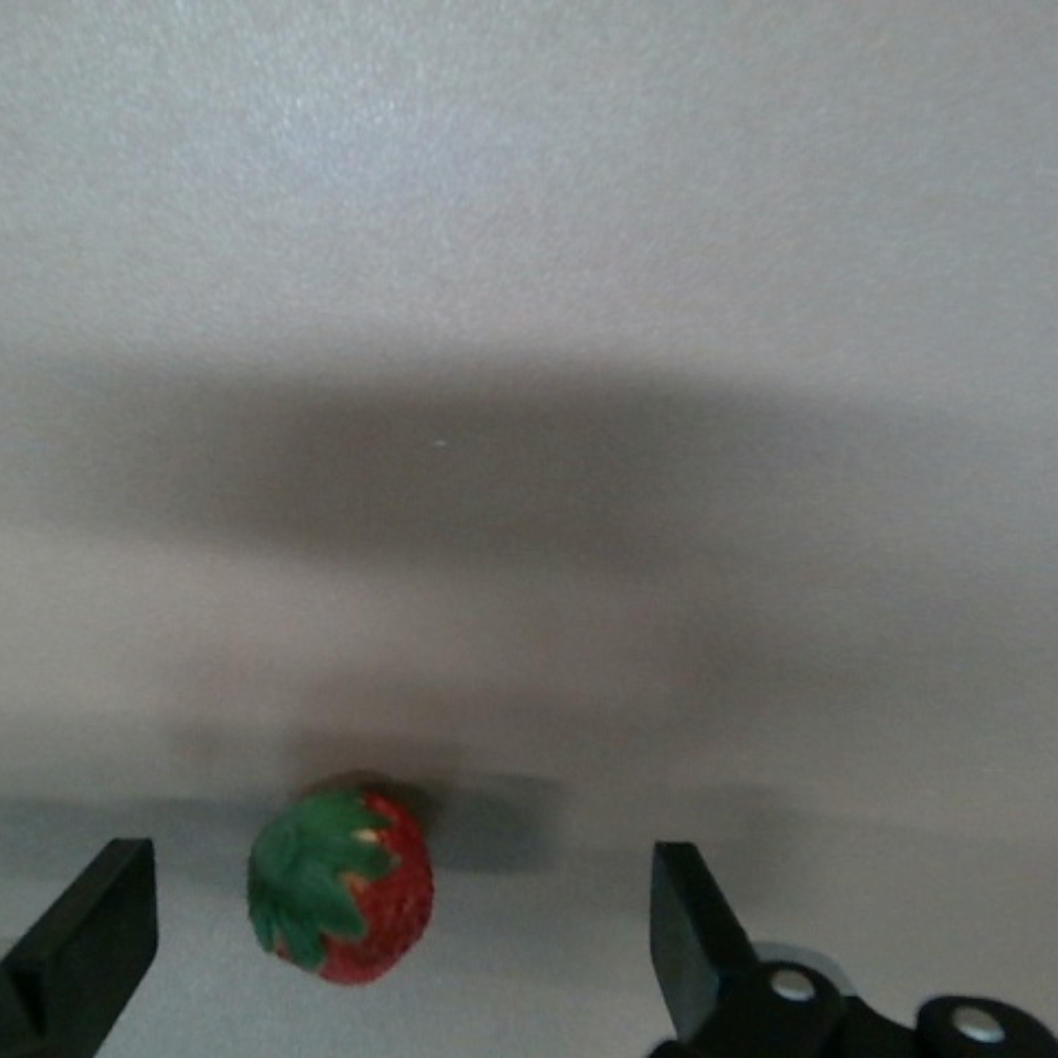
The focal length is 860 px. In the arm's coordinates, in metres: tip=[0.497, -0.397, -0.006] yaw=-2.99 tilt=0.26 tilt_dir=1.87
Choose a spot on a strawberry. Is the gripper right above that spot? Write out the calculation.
Strawberry: at (338, 887)
Going straight down, the gripper lands at: (405, 861)
Error right in the picture ≈ -0.010 m
Error up in the picture ≈ 0.014 m (as if seen from straight overhead; perspective puts the point's pixel below the landing spot)
Picture right, in the arm's axes = (cos(yaw), sin(yaw)) = (cos(-2.99), sin(-2.99)) = (-0.989, -0.151)
Picture up, in the arm's axes = (-sin(yaw), cos(yaw)) = (0.151, -0.989)
Move = error right × picture right + error up × picture up = -0.010 × (-0.989, -0.151) + 0.014 × (0.151, -0.989) = (0.012, -0.012) m
Target = tip + move = (0.497, -0.397) + (0.012, -0.012) = (0.509, -0.409) m
Distance to move = √(0.012² + (-0.012)²) = 0.017 m
Lined up (within 0.02 m)? 0.017 < 0.02, so yes
